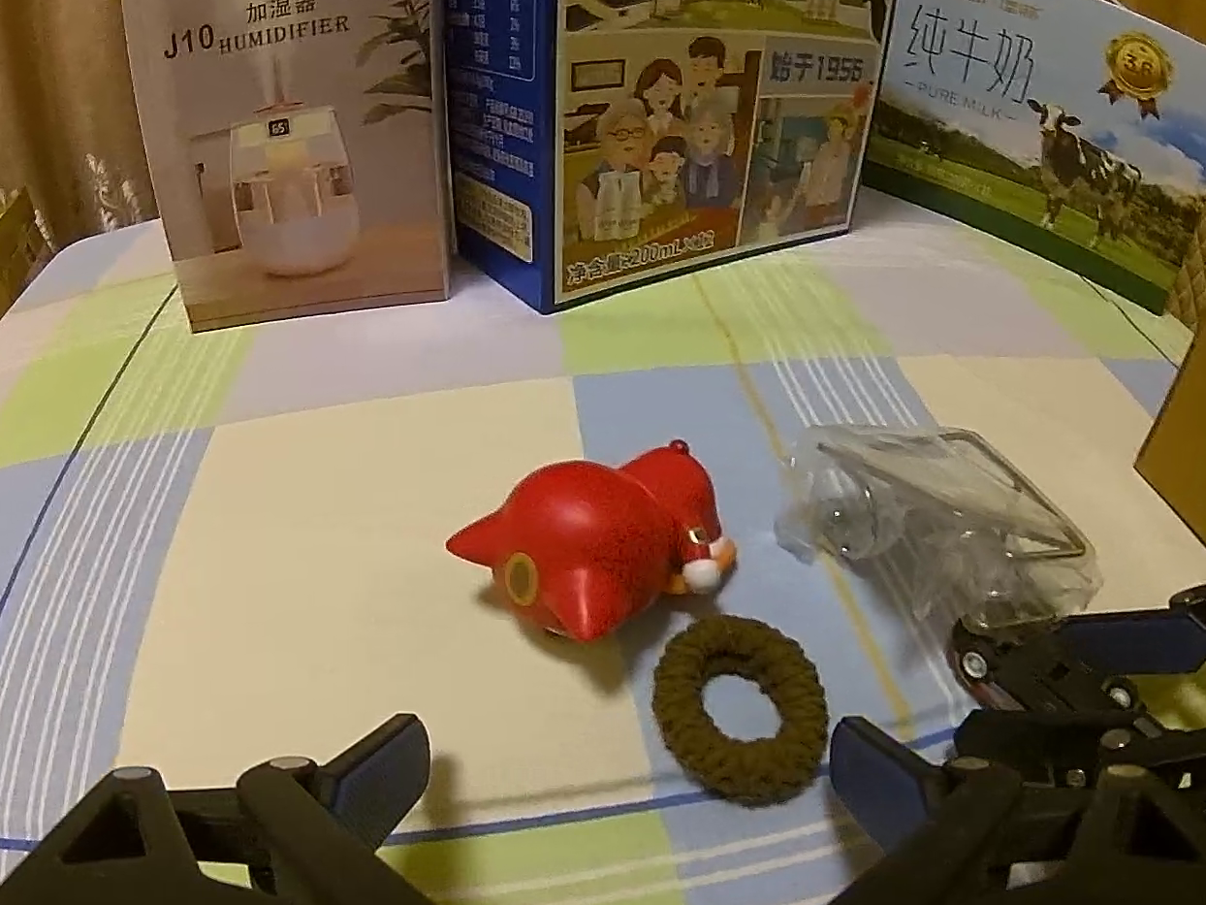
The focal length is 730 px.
[INFO] the red figurine width (mm): 42
[INFO] deeper object, the blue milk carton box at (1047, 116) vs the red figurine: blue milk carton box
[INFO] distance camera to the humidifier box at (288, 103) (mm): 226
[INFO] the humidifier box at (288, 103) ↔ the blue milk carton box at (1047, 116) distance (mm): 446
